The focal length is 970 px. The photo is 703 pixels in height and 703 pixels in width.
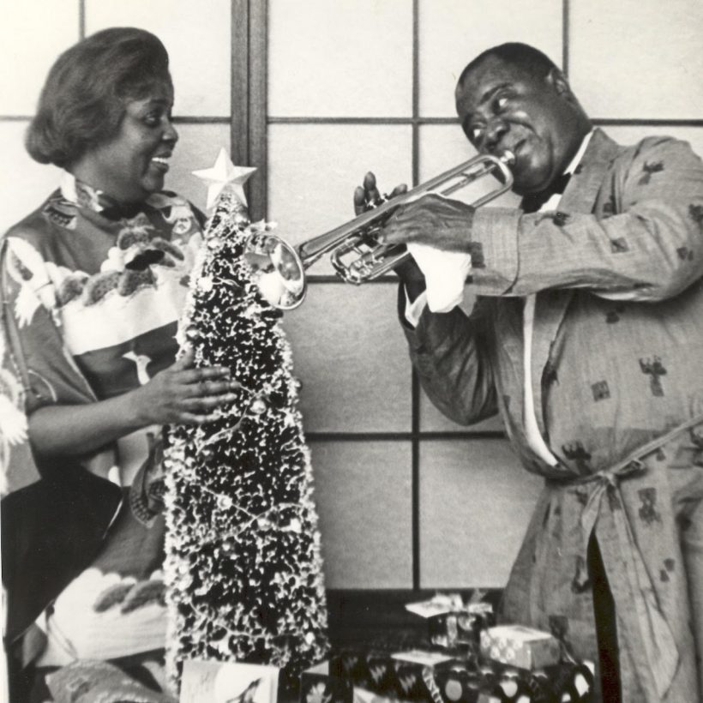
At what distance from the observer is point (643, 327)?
1.38 meters

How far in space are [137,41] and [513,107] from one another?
0.61m

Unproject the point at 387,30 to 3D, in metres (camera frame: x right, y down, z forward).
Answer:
(0.06, -0.58, 1.75)

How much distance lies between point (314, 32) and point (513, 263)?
695 mm

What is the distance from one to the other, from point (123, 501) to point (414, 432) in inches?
21.7

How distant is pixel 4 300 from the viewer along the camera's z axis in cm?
146

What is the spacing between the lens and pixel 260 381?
1.37m

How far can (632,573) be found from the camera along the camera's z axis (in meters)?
1.33

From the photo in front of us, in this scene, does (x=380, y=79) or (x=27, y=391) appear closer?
(x=27, y=391)

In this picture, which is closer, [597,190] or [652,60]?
[597,190]

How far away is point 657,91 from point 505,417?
0.70 m

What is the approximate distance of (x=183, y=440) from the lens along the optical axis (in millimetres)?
1367

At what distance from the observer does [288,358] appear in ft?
4.53

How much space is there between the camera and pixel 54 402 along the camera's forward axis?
4.84ft

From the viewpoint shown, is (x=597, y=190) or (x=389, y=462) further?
(x=389, y=462)

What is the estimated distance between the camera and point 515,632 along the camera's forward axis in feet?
4.17

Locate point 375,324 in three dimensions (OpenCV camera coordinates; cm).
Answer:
(5, -5, 179)

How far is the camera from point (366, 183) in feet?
4.92

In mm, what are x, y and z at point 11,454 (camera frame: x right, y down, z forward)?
(-532, 162, 1510)

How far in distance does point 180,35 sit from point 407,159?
0.46m

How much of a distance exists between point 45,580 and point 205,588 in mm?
309
